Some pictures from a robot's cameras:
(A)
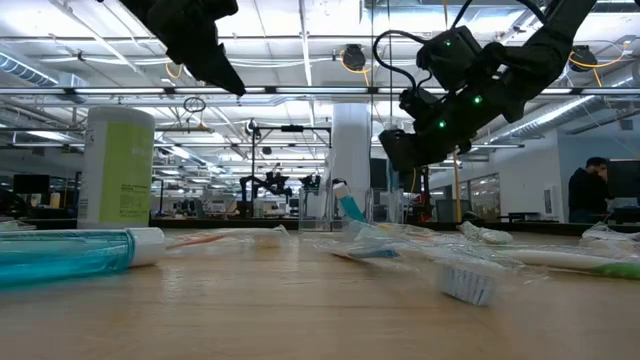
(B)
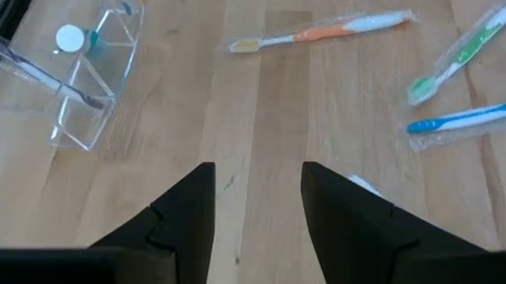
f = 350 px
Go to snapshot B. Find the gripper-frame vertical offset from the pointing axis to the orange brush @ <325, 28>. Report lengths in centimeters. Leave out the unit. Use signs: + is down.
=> -1.4
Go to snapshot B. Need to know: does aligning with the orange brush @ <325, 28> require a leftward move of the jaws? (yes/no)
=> No
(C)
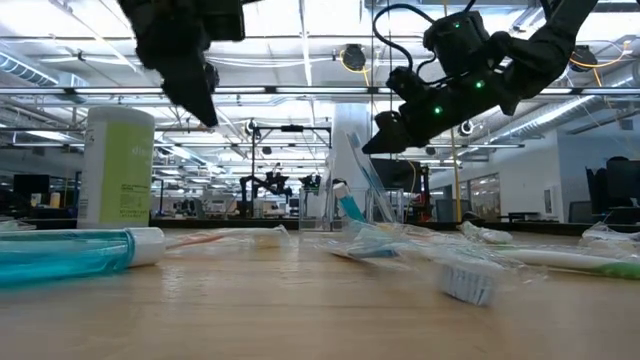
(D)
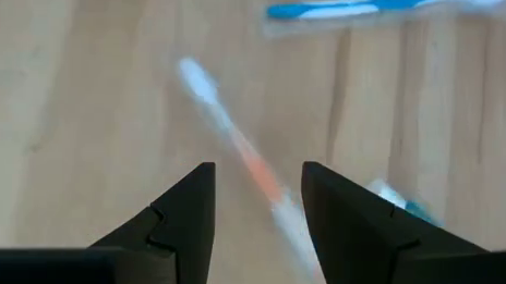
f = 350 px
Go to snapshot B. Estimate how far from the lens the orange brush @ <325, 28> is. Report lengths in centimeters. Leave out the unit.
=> 35.5
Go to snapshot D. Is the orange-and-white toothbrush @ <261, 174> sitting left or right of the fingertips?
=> right
